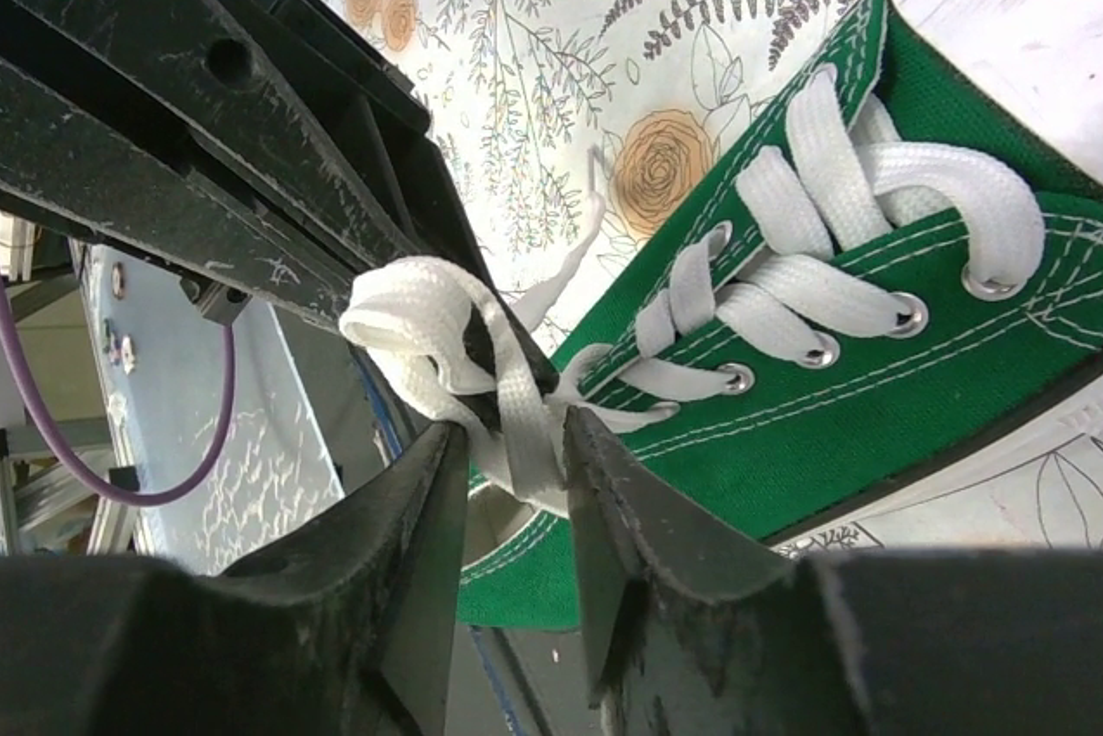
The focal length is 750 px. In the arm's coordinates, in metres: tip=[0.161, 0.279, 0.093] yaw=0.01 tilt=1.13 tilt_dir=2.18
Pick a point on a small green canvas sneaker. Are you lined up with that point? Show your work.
Small green canvas sneaker: at (937, 276)
Where the gripper would land if lowered straight down: (515, 420)
Gap right in the picture: about 0.061 m
Gap up in the picture: about 0.027 m
Picture right, in the arm's axes = (cos(yaw), sin(yaw)) = (cos(0.01), sin(0.01)) = (1.000, 0.010)
Picture up, in the arm's axes = (-sin(yaw), cos(yaw)) = (-0.010, 1.000)
Move = gap right * picture right + gap up * picture up = 0.061 * (1.000, 0.010) + 0.027 * (-0.010, 1.000) = (0.061, 0.028) m
Target = tip + move = (0.161, 0.279) + (0.061, 0.028) = (0.222, 0.307) m
Length of the move = sqrt(0.061^2 + 0.028^2) = 0.067 m
Lined up (within 0.02 m)? 0.067 >= 0.02, so no
